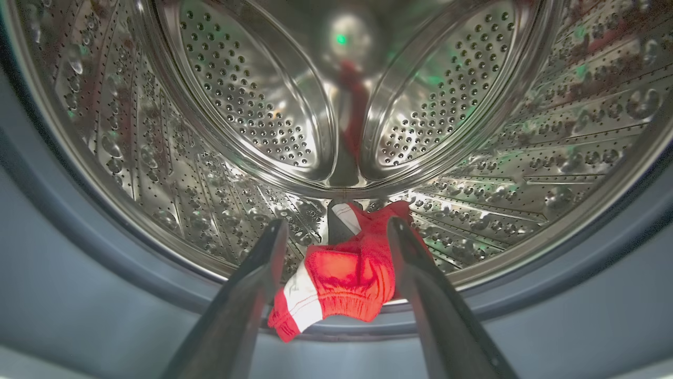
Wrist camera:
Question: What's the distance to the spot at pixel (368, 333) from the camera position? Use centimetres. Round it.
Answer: Depth: 21 centimetres.

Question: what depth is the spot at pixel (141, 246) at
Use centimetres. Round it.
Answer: Estimated at 17 centimetres.

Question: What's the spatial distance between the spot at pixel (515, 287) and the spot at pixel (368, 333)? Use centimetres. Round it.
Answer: roughly 12 centimetres

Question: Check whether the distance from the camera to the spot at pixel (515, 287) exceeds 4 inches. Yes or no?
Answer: Yes.

